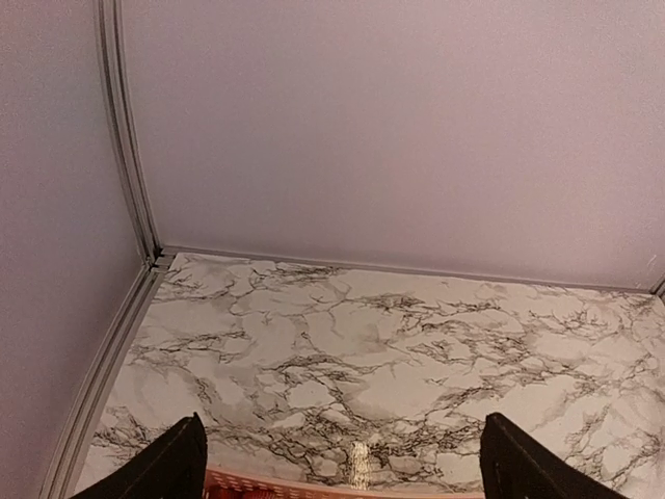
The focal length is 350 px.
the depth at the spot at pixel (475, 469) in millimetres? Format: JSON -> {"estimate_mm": 350}
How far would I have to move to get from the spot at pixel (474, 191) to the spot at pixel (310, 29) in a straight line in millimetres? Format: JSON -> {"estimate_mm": 352}
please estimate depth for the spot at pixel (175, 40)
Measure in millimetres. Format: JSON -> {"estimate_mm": 397}
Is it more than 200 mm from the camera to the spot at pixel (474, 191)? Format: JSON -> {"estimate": true}
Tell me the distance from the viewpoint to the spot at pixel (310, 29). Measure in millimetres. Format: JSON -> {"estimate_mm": 394}
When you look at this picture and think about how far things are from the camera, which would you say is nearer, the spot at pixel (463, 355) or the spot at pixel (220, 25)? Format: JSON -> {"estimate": "spot at pixel (220, 25)"}
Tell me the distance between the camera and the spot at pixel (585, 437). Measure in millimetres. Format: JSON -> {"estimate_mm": 375}
